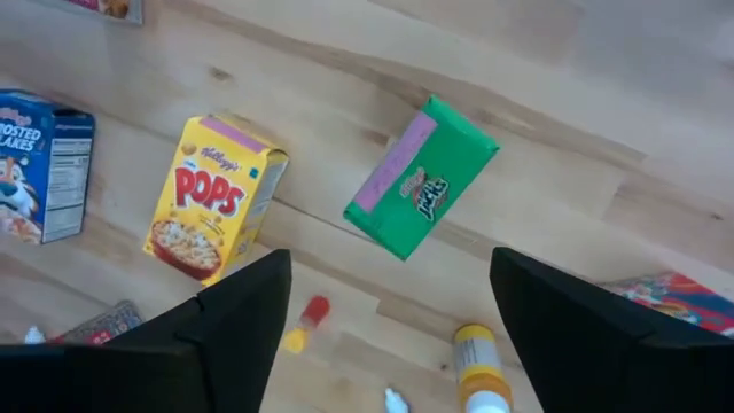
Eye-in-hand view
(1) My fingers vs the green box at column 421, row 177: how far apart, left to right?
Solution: right 0.016 meters
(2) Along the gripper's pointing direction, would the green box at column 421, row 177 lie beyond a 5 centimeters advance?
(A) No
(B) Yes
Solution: B
